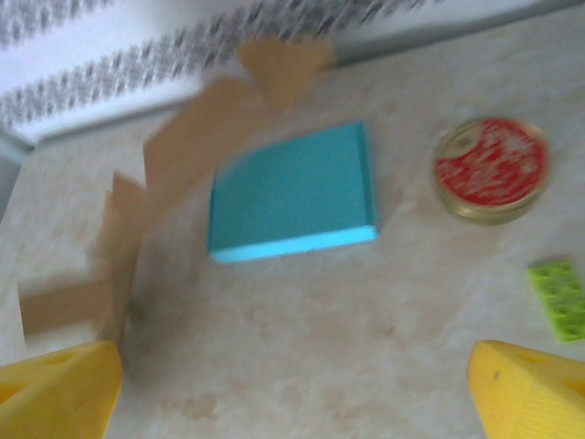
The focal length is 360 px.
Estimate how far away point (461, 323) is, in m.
0.323
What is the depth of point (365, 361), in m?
0.343
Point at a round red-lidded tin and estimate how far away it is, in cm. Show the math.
Position in the image: (492, 169)
Edge pixels: (491, 117), (491, 221)
Size in pixels = 221 - 117 = 104 px
True size ~ 10.0 cm
Distance = focal length * true size / size in pixels = 360 * 10.0 / 104 = 34.6 cm
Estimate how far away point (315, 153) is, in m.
0.414
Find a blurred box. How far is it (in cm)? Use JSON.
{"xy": [174, 151], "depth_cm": 36.3}
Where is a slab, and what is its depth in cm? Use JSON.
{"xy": [297, 187], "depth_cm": 40.7}
